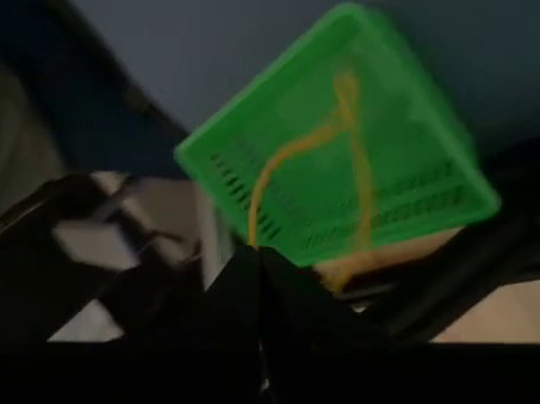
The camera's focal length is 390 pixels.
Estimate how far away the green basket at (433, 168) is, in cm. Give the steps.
Real size ~ 11.5 cm
Opposite edges: (264, 69), (408, 240)
Apparent size = sqrt((408 - 264)**2 + (240 - 69)**2) = 224 px
Depth = focal length * real size / apparent size = 390 * 11.5 / 224 = 20.0 cm
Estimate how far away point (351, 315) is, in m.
0.067
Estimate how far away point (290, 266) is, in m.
0.090
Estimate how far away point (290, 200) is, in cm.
29.6
